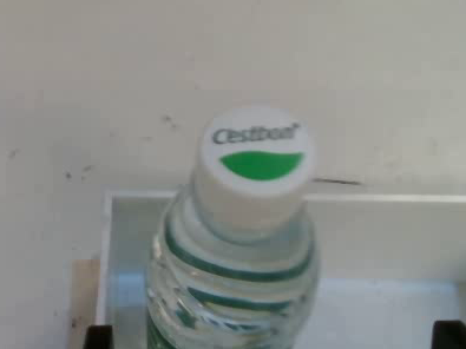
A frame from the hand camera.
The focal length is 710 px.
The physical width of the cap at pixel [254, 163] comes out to 0.029 m.
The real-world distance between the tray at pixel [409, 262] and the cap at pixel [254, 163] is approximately 0.201 m.
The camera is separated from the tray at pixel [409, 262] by 0.356 m.
